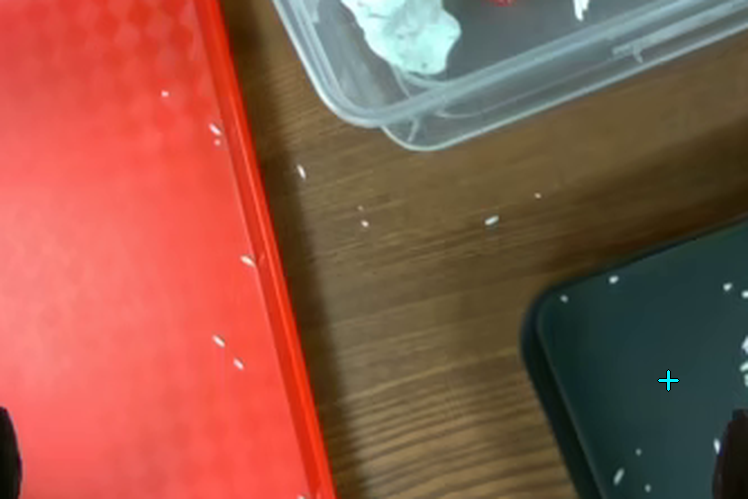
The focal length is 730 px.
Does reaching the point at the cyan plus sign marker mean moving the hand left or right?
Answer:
Right.
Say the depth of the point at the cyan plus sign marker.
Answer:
Roughly 311 mm.
